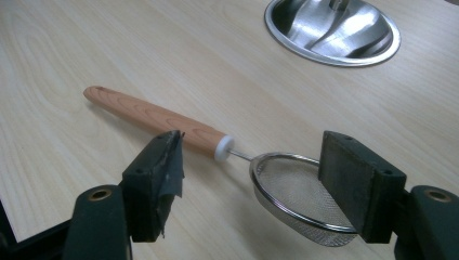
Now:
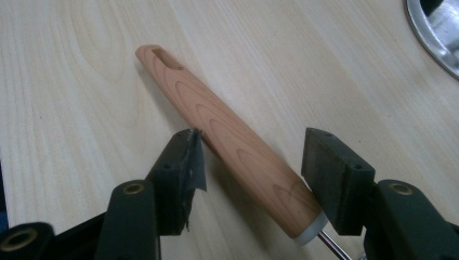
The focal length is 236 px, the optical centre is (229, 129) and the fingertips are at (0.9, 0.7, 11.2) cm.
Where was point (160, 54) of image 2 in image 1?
[102, 88]
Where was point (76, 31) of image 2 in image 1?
[40, 88]
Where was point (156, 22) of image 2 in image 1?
[100, 70]
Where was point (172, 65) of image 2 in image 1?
[111, 92]
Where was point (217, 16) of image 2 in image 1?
[144, 58]
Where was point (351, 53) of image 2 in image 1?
[238, 59]
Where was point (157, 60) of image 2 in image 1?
[101, 91]
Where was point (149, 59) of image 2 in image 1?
[95, 92]
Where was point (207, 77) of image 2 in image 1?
[144, 94]
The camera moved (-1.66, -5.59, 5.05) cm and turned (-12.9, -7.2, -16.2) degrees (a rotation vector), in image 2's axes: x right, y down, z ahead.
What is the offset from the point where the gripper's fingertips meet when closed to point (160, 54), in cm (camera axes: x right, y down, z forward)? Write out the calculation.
Match in image 1: (102, 88)
Lens distortion: small
Corrected for the turn = (102, 88) rotated by (12.9, 7.2, 16.2) degrees = (153, 3)
Parallax in y = 3 - 54 = -51 px
Pixels from centre = 3 - 129 = -126 px
Depth = (focal length × move down - pixels from centre × move ahead) / parallax = (236 × (-5.59) - (-126) × 5.05) / (-51) = (-1319.24 - (-636.3)) / (-51) = -682.94 / (-51) = 13.4 cm
Right of the camera = (x - centre x) × depth / focal length = (160 - 229) × 13.4 / 236 = -3.9 cm
Down from the camera = (y - centre y) × depth / focal length = (54 - 129) × 13.4 / 236 = -4.3 cm
Offset = (right, down, depth) - fingertips = (-3.9, -4.3, 13.4) - (0.9, 0.7, 11.2) = (-4.8, -5.0, 2.2) cm
Between the fingers? no
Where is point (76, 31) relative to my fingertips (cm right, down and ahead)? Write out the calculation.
Match in image 1: (40, 88)
Lens distortion: small
Corrected for the turn = (40, 88) rotated by (12.9, 7.2, 16.2) degrees = (96, -12)
Parallax in y = -12 - 31 = -43 px
Pixels from centre = -12 - 129 = -141 px
Depth = (focal length × move down - pixels from centre × move ahead) / parallax = (236 × (-5.59) - (-141) × 5.05) / (-43) = (-1319.24 - (-712.05)) / (-43) = -607.19 / (-43) = 14.1 cm
Right of the camera = (x - centre x) × depth / focal length = (76 - 229) × 14.1 / 236 = -9.1 cm
Down from the camera = (y - centre y) × depth / focal length = (31 - 129) × 14.1 / 236 = -5.9 cm
Offset = (right, down, depth) - fingertips = (-9.1, -5.9, 14.1) - (0.9, 0.7, 11.2) = (-10.0, -6.6, 2.9) cm
Between the fingers? no
